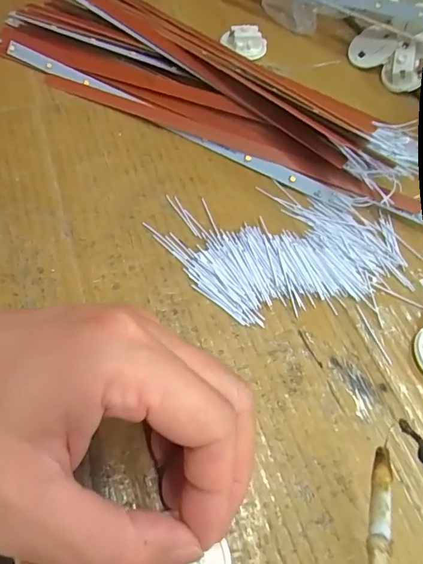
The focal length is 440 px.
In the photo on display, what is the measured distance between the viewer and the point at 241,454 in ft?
0.534

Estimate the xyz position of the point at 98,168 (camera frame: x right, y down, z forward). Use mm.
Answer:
(-72, -73, 282)

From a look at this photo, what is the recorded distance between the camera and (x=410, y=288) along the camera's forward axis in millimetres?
253

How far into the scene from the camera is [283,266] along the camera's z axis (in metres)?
0.247

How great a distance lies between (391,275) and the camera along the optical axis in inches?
10.10

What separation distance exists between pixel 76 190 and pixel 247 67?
0.143 meters

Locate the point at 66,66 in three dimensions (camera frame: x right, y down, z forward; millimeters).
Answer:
(-105, -157, 319)

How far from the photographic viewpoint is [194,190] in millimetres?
279

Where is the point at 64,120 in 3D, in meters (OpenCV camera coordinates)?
(-0.102, -0.113, 0.305)

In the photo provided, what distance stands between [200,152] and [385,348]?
0.169 metres

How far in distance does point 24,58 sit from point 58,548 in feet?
1.083

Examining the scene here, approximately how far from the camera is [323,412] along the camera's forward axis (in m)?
0.211

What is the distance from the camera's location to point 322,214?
0.907 feet

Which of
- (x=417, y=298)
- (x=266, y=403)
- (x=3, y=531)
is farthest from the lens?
(x=417, y=298)

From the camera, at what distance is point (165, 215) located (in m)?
0.267

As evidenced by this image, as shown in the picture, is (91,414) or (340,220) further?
(340,220)

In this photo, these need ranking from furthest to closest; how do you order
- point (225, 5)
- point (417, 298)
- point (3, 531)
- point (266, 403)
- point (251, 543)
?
1. point (225, 5)
2. point (417, 298)
3. point (266, 403)
4. point (251, 543)
5. point (3, 531)

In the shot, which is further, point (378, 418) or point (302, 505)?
point (378, 418)

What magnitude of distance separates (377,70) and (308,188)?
16.0 centimetres

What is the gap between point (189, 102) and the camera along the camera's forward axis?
0.304 metres

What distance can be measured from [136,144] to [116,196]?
0.161 feet

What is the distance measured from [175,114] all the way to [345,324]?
184 millimetres

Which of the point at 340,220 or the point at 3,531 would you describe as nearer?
the point at 3,531
